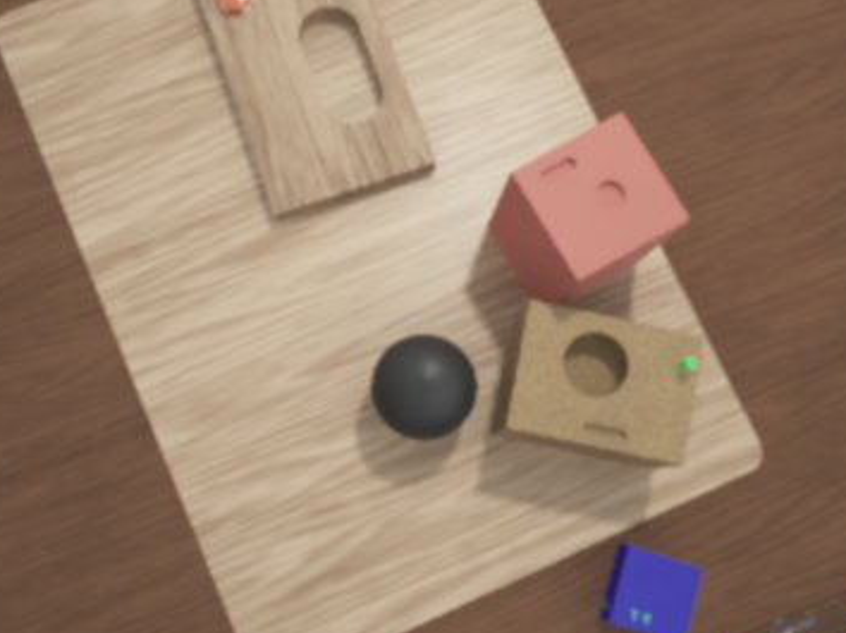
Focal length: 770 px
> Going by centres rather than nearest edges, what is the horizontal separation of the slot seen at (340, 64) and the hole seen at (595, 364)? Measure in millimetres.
227
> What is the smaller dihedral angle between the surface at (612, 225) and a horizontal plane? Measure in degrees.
0
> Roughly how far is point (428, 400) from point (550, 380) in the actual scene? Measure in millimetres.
63
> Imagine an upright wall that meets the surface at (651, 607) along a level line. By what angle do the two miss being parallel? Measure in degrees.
70
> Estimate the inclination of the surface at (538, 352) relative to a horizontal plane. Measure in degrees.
0
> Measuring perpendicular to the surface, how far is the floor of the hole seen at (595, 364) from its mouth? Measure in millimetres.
16
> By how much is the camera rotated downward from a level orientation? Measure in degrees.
77
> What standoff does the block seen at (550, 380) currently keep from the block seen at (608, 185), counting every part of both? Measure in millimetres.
6
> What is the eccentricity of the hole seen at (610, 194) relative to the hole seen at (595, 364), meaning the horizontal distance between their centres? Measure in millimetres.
79
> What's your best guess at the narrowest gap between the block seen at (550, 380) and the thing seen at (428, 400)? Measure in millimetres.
15
